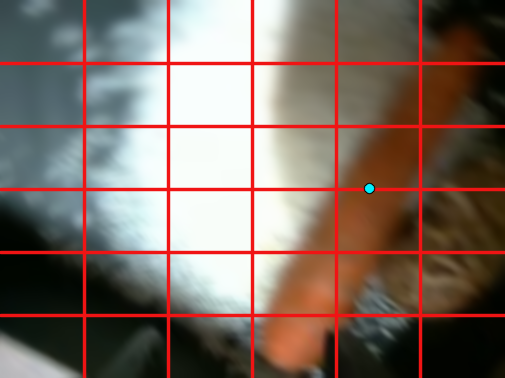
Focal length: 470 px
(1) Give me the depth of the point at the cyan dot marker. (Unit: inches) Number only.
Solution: 6.6
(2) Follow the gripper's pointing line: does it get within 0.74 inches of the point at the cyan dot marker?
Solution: No
